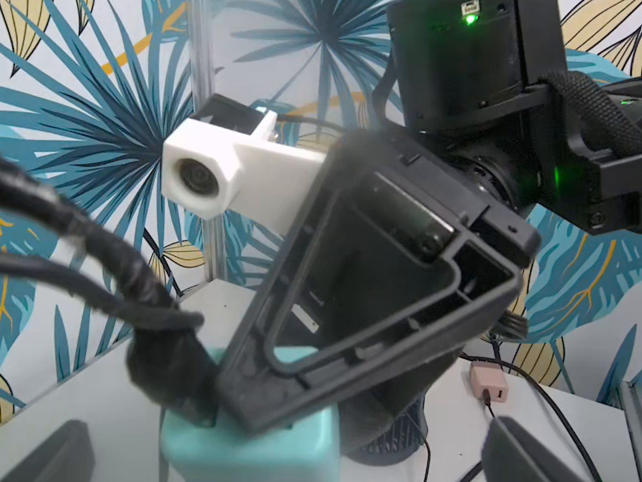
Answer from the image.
Of the two, the point at column 221, row 2 and the point at column 296, row 465, the one nearest the camera is the point at column 296, row 465.
The distance of the point at column 221, row 2 from the point at column 629, row 37 is about 24.3 in.
Looking through the camera, the point at column 281, row 373 is about 3.8 in away.
The extra depth of the point at column 125, row 129 over the point at column 629, row 37 is 6.0 in.
Relative to the camera, the point at column 260, row 389 sits at a depth of 3.8 in.
Measured from the camera, the point at column 205, row 174 is 7.0 in away.
